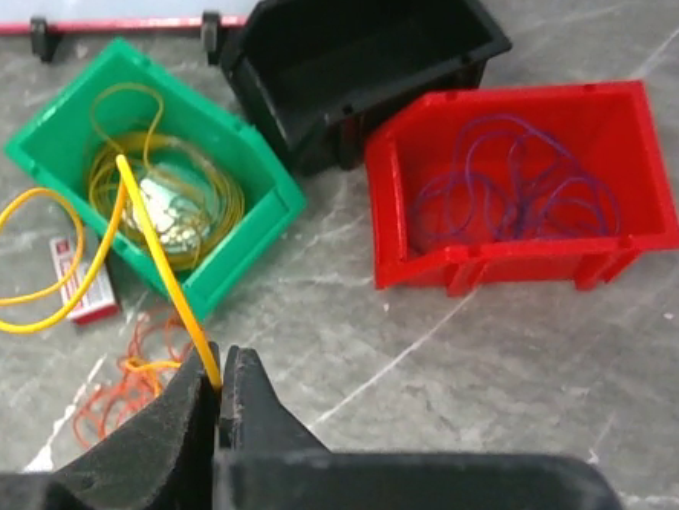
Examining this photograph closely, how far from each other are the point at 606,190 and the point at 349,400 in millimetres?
226

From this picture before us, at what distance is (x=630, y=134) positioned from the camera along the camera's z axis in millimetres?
460

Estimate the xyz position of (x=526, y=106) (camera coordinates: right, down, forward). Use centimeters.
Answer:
(12.3, -9.9, 46.6)

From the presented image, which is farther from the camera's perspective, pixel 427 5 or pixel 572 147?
pixel 427 5

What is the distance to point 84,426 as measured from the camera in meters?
0.448

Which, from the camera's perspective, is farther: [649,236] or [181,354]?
[181,354]

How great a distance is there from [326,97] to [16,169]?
0.266 m

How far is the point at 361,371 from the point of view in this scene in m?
0.468

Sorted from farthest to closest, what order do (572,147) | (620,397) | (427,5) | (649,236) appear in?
(427,5), (572,147), (620,397), (649,236)

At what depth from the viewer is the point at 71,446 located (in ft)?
1.451

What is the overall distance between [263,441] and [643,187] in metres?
0.421

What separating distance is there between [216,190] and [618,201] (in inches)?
11.14

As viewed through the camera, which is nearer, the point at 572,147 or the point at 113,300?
the point at 113,300

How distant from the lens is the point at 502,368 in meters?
0.471

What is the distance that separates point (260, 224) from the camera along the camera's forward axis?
46.6 cm

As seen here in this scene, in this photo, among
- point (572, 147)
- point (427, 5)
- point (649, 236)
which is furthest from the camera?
point (427, 5)

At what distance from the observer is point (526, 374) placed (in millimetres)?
469

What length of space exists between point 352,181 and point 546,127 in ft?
0.467

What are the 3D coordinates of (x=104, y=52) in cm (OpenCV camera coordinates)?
(-17.3, -14.9, 47.4)

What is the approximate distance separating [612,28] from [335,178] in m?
0.264

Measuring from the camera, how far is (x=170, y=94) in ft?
1.531

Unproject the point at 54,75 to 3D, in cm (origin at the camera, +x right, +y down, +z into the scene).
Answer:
(-25.2, -15.9, 56.3)

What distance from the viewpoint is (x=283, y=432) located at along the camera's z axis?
90 millimetres
